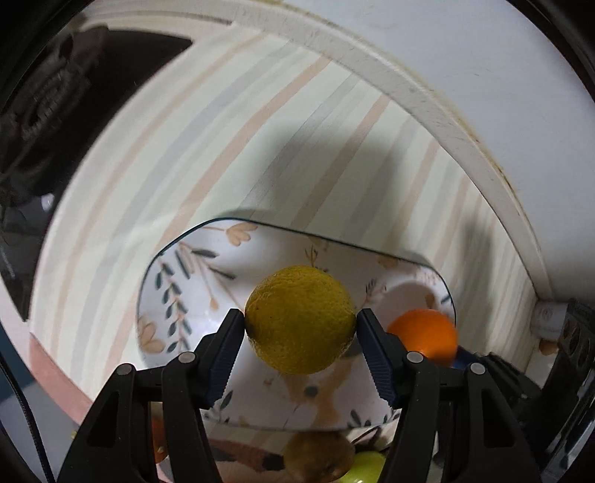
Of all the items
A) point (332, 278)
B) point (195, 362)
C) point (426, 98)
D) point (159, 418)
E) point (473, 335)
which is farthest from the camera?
point (473, 335)

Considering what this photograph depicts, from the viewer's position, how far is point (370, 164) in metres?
0.196

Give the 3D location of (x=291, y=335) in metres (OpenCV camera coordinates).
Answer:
(-0.004, 0.038, 0.101)

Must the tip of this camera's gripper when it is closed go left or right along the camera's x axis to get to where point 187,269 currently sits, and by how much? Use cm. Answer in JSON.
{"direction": "left", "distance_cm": 7.9}

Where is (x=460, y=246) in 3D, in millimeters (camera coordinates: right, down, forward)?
(190, -8, 219)

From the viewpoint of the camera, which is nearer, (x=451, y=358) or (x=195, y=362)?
(x=195, y=362)

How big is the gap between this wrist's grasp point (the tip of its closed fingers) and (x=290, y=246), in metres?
0.048

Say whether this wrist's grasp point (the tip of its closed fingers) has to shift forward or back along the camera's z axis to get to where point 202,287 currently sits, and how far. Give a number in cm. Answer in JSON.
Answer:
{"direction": "forward", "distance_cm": 2.5}

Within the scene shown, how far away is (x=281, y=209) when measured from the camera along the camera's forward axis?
17.8 cm

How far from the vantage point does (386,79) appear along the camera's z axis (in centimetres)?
18.1

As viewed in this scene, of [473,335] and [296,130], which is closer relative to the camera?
[296,130]

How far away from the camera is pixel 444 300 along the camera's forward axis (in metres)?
0.181

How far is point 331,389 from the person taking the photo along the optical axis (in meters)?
0.174

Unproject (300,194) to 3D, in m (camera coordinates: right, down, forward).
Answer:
(0.001, -0.047, 0.182)

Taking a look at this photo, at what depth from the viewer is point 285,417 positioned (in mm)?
153

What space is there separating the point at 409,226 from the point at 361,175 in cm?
6.8

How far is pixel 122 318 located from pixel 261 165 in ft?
0.588

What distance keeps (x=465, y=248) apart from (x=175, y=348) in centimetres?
31.5

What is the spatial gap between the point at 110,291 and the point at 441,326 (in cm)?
26.2

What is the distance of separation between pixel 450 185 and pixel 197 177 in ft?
0.872

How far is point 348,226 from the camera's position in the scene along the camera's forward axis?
0.622 feet

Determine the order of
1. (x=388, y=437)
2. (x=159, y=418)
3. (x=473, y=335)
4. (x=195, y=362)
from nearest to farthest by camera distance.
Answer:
1. (x=195, y=362)
2. (x=159, y=418)
3. (x=388, y=437)
4. (x=473, y=335)

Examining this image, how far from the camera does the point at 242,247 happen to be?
0.156 meters

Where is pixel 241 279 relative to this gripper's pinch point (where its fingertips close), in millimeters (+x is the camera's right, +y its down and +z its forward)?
(-42, -15, 32)

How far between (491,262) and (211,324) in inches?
13.61

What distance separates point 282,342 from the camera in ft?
0.336
